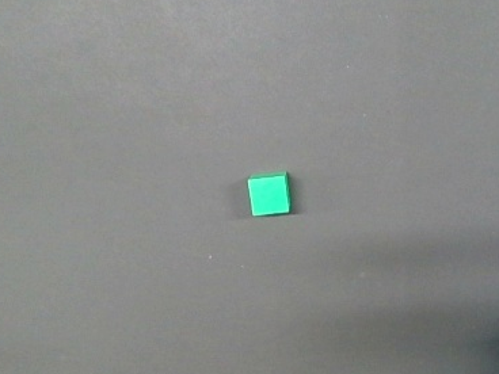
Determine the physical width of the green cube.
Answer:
37 millimeters.
